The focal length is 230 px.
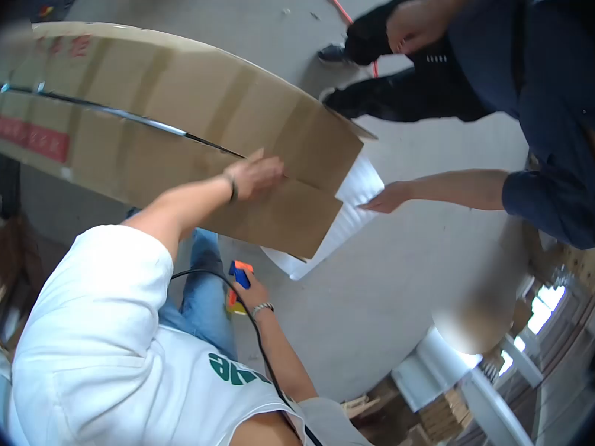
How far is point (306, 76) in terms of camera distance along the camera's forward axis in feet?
2.858

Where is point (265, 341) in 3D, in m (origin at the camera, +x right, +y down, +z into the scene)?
(-0.066, 0.253, 0.442)

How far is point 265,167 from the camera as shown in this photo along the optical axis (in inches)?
21.02

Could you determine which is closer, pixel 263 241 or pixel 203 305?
pixel 203 305

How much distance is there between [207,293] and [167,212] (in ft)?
1.341

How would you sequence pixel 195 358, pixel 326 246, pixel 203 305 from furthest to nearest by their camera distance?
1. pixel 326 246
2. pixel 203 305
3. pixel 195 358

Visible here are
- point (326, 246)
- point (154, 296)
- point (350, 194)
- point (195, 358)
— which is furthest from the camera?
point (326, 246)

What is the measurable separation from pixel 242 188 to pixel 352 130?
346mm

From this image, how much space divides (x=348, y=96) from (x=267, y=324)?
0.785 metres

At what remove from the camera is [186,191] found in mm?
318

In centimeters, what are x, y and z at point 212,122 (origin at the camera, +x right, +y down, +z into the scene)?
(-18.8, -22.7, 45.3)

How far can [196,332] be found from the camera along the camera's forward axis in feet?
1.474

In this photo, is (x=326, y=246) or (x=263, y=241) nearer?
(x=263, y=241)

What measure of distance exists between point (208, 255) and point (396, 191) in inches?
24.77

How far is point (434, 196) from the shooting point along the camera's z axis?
0.488m

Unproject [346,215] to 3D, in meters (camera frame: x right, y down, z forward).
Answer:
(0.189, -0.027, 0.869)

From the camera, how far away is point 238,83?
1.401 feet

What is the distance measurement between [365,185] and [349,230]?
0.200m

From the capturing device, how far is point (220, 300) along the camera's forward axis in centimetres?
59.5

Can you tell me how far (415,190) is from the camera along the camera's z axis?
50.7 centimetres

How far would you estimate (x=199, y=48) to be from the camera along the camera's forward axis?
13.87 inches

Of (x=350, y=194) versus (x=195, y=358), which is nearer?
(x=195, y=358)

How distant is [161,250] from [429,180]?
1.809 ft
